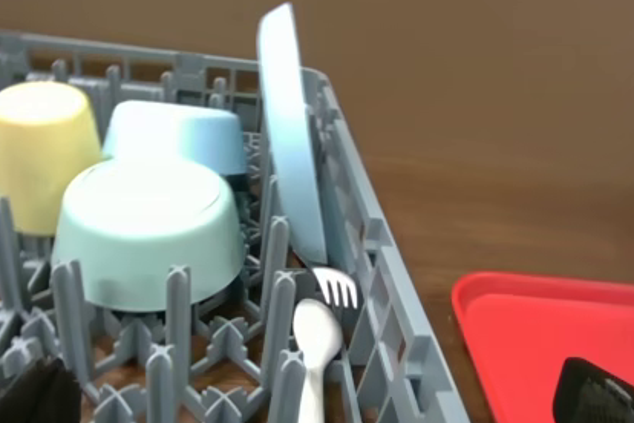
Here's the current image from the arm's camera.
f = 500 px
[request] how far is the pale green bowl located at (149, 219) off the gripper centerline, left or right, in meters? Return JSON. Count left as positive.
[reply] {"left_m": 0.091}
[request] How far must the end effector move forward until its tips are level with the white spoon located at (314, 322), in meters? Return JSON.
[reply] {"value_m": 0.168}
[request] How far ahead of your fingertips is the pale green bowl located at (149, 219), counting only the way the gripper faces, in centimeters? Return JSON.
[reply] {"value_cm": 16.7}
